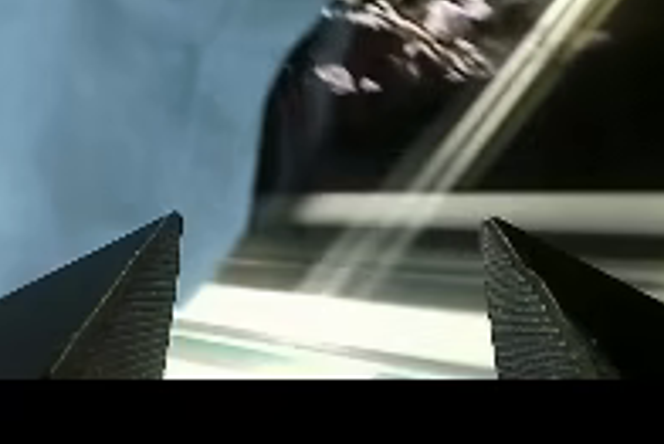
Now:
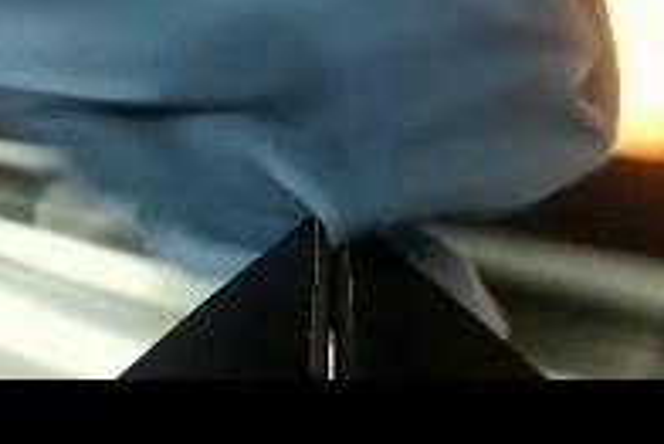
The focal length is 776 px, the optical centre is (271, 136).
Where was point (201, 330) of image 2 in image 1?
on the gripper
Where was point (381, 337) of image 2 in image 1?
on the gripper
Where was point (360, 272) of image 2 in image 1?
on the gripper
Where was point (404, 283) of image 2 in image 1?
on the gripper
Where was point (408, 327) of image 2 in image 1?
on the gripper
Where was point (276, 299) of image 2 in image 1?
on the gripper
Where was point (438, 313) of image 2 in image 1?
on the gripper
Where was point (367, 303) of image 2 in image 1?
on the gripper
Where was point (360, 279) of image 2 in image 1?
on the gripper
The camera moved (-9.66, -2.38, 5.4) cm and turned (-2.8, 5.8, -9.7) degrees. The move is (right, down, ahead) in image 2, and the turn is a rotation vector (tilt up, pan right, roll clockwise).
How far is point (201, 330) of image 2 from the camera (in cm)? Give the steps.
Same point in image 1: it moves with the camera, so can't triangulate
Depth ≈ 11.7 cm
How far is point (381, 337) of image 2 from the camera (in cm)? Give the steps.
Same point in image 1: it moves with the camera, so can't triangulate
Depth ≈ 11.7 cm
